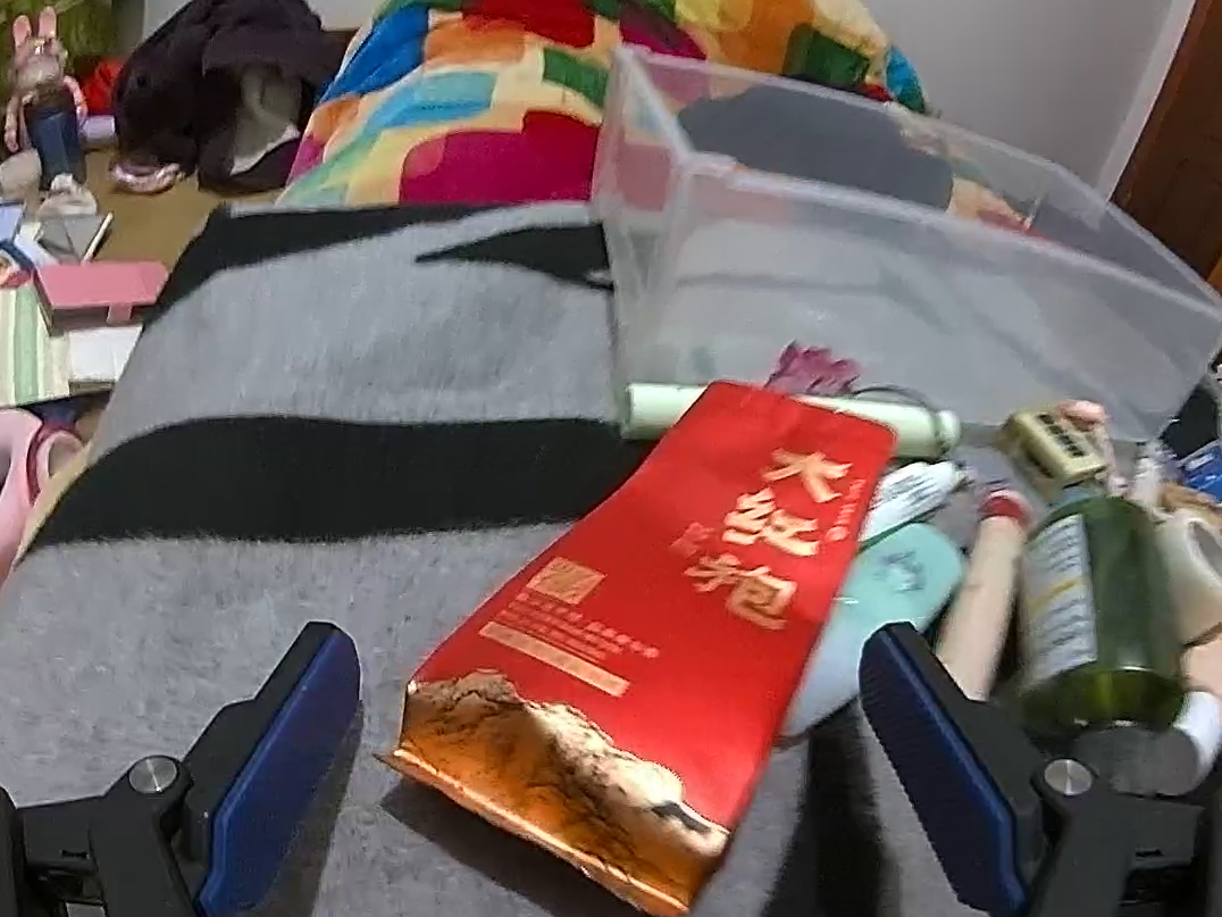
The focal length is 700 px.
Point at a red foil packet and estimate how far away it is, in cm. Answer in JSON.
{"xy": [678, 608], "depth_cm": 12.0}
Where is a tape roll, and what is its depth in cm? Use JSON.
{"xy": [1200, 557], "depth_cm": 14.7}
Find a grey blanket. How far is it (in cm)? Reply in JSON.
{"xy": [337, 438], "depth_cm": 16.7}
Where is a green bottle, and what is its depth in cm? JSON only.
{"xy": [1104, 608], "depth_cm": 11.8}
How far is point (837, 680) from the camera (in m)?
0.129
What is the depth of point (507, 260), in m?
0.238
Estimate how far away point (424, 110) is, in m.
0.568
